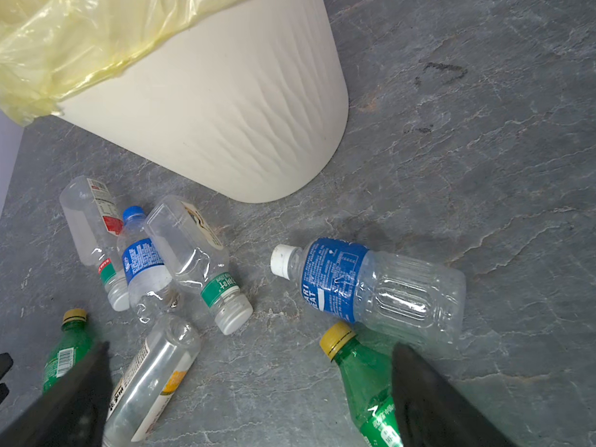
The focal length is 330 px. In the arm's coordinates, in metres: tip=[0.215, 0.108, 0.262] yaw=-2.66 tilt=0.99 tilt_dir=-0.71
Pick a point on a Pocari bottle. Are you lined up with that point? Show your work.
Pocari bottle: at (401, 294)
Where the gripper would land if lowered vertically: (383, 344)
Error right in the picture ≈ 0.028 m
Error up in the picture ≈ 0.034 m
Picture right, in the arm's axes = (cos(yaw), sin(yaw)) = (cos(-2.66), sin(-2.66)) = (-0.886, -0.463)
Picture up, in the arm's axes = (-sin(yaw), cos(yaw)) = (0.463, -0.886)
Move = error right · picture right + error up · picture up = 0.028 · (-0.886, -0.463) + 0.034 · (0.463, -0.886) = (-0.009, -0.043) m
New position = tip + move = (0.215, 0.108) + (-0.009, -0.043) = (0.206, 0.065) m
Distance to move = √((-0.009)² + (-0.043)²) = 0.044 m
Lined up (within 0.02 m)? 0.044 ≥ 0.02, so no
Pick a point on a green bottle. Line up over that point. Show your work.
Green bottle: at (362, 365)
Where the gripper would land if lowered vertically: (383, 344)
Error right in the picture ≈ -0.011 m
Error up in the picture ≈ -0.013 m
Picture right, in the arm's axes = (cos(yaw), sin(yaw)) = (cos(-2.66), sin(-2.66)) = (-0.886, -0.463)
Picture up, in the arm's axes = (-sin(yaw), cos(yaw)) = (0.463, -0.886)
Move = error right · picture right + error up · picture up = -0.011 · (-0.886, -0.463) + (-0.013) · (0.463, -0.886) = (0.004, 0.017) m
New position = tip + move = (0.215, 0.108) + (0.004, 0.017) = (0.219, 0.125) m
Distance to move = √(0.004² + 0.017²) = 0.017 m
Lined up before the move (within 0.02 m)? 0.017 < 0.02, so yes
